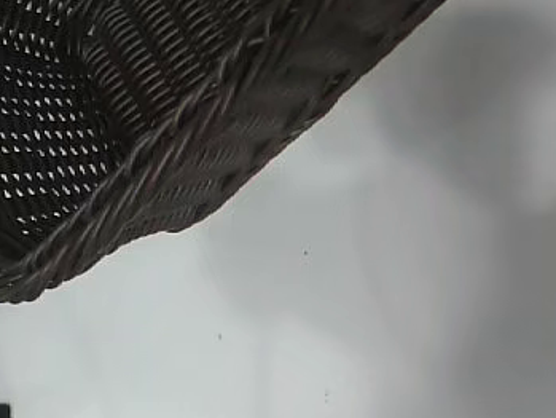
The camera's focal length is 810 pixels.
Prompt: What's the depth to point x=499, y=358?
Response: about 291 millimetres

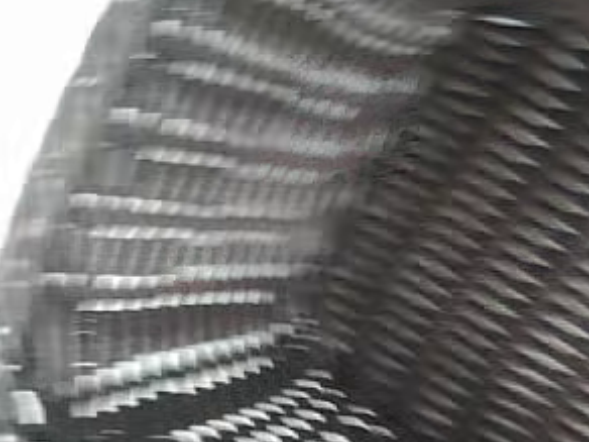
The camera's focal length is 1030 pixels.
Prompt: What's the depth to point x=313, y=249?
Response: about 299 millimetres

